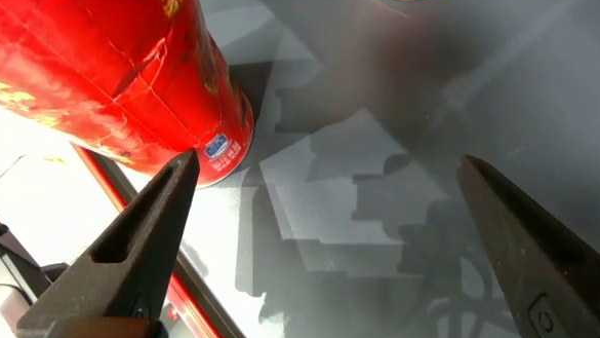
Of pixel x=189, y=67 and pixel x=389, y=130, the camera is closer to pixel x=189, y=67.
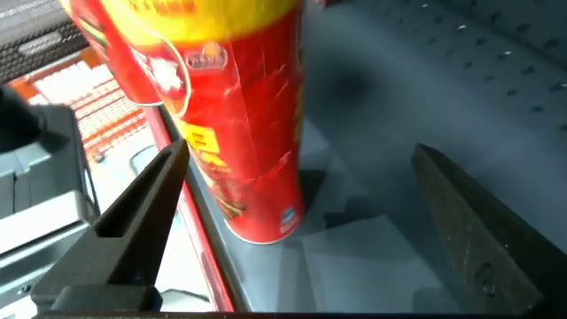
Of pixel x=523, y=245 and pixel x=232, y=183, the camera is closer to pixel x=523, y=245.
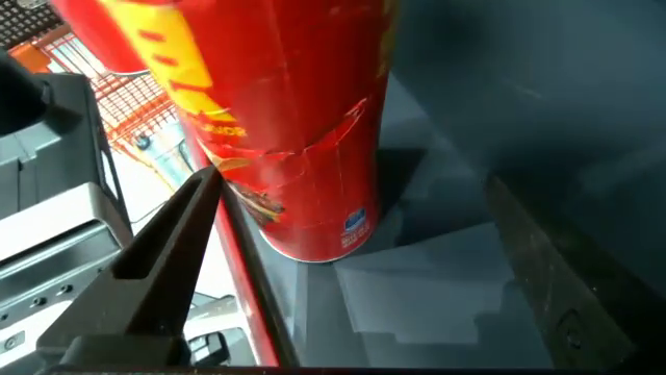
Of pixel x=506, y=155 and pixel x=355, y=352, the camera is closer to pixel x=355, y=352.
